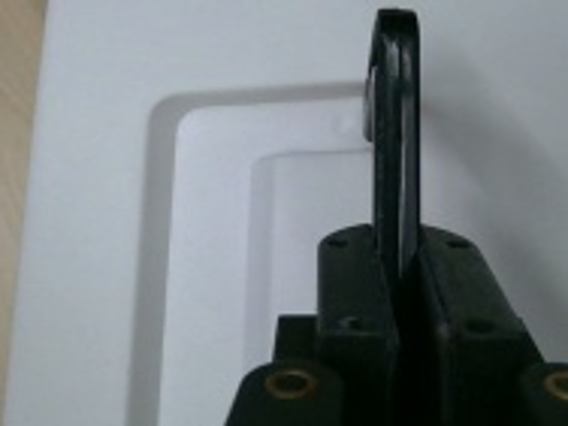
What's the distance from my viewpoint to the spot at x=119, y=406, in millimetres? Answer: 140mm
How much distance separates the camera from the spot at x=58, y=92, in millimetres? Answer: 168mm
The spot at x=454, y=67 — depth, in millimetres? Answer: 135mm
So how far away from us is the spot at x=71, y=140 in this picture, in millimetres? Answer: 165mm
